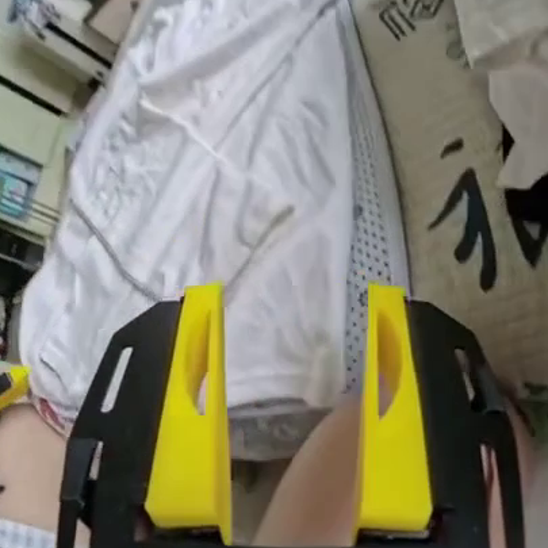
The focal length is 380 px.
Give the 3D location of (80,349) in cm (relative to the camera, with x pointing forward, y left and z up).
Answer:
(45.5, 25.3, -9.5)

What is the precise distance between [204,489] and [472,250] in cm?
23.1

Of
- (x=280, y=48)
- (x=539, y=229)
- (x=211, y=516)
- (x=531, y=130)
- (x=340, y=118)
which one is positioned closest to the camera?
(x=211, y=516)

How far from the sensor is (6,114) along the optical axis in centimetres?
217.8

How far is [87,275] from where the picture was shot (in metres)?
0.500

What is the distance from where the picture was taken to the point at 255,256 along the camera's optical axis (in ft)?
1.051

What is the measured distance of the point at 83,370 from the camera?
0.442m

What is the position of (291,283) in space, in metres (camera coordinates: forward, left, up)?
(0.289, -0.013, -0.007)

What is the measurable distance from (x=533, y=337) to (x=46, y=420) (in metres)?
0.696

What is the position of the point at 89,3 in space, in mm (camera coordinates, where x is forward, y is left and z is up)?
(1820, 1117, 1624)

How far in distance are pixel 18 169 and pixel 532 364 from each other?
3007 millimetres

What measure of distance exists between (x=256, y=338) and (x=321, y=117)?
0.203 meters

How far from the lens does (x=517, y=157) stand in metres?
0.199

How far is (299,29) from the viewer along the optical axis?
397 millimetres

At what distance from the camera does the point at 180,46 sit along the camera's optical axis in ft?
1.966

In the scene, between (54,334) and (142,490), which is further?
(54,334)

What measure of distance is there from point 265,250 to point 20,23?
8.389 feet

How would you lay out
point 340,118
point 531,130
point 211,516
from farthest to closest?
point 340,118 → point 531,130 → point 211,516

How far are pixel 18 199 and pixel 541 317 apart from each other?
9.596 ft

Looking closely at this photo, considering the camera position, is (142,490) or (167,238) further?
(167,238)

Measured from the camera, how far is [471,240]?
0.234 metres

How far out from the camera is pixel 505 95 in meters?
0.184

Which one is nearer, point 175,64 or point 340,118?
point 340,118
